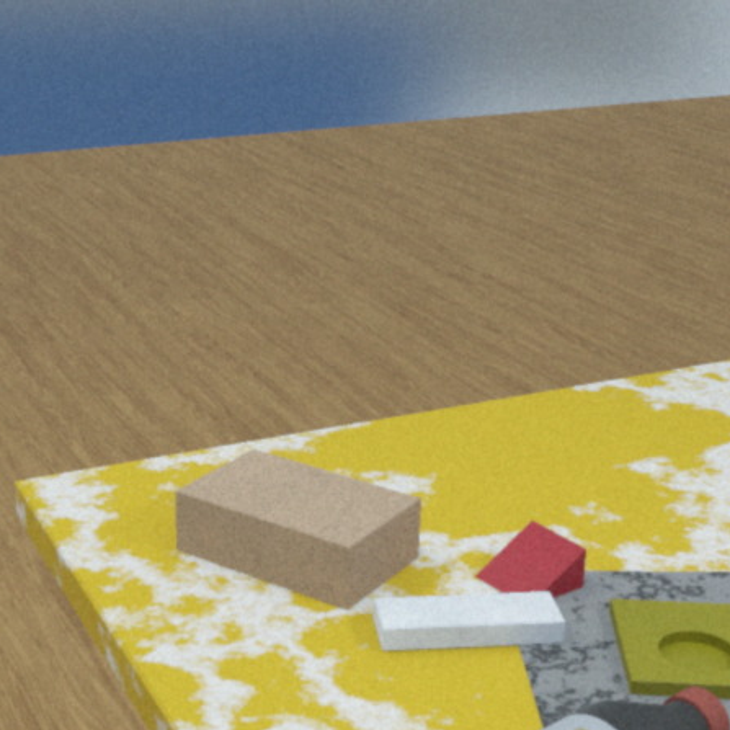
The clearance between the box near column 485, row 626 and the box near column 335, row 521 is 1.8cm.
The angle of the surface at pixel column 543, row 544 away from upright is 60 degrees.
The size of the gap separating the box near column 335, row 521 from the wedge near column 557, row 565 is 3.9cm.
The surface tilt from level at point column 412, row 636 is 88 degrees.
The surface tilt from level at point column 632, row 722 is 14 degrees.
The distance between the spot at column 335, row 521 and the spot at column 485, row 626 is 10.9cm.
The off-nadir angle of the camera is 70 degrees.
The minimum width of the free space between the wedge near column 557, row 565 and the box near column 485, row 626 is 0.6cm.
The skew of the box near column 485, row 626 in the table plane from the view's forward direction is 81 degrees.
